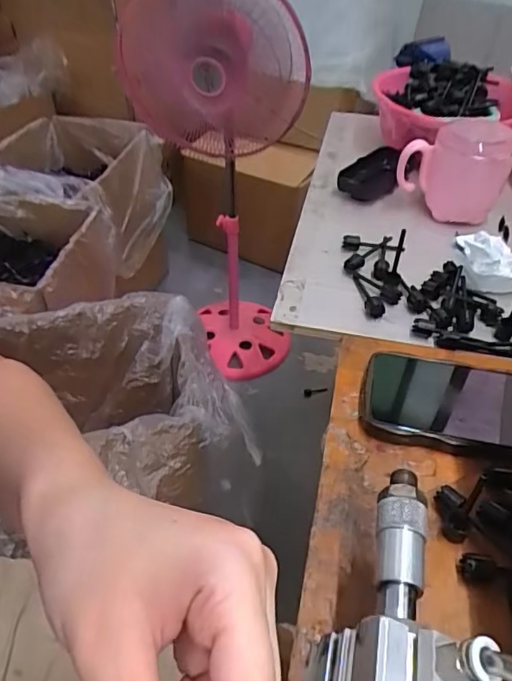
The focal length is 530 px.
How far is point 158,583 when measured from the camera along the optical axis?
0.15m

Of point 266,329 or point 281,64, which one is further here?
point 266,329

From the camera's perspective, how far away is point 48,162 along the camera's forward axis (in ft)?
5.14

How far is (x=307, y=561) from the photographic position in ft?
1.02

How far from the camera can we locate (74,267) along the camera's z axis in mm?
1055

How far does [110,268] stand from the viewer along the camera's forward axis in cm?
111.5

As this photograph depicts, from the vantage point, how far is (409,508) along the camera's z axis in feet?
0.83

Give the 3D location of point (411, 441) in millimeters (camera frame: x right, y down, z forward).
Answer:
(107, 70, 366)

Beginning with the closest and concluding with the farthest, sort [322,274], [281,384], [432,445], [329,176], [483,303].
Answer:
[432,445] < [483,303] < [322,274] < [329,176] < [281,384]

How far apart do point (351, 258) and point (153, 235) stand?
3.285ft

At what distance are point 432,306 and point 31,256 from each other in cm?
95.3

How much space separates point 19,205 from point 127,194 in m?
0.30

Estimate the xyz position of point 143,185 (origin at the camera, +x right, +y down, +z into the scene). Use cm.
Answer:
(-29.9, -41.1, 142.6)

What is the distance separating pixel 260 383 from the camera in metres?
1.40

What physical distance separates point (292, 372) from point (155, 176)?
0.66 metres

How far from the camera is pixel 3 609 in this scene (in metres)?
0.40

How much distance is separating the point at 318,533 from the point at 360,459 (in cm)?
6.3

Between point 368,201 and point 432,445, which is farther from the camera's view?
point 368,201

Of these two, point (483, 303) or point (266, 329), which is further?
point (266, 329)

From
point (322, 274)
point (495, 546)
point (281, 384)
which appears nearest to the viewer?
point (495, 546)

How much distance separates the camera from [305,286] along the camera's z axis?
511mm

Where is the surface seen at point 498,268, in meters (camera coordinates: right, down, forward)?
(0.217, -0.065, 0.480)
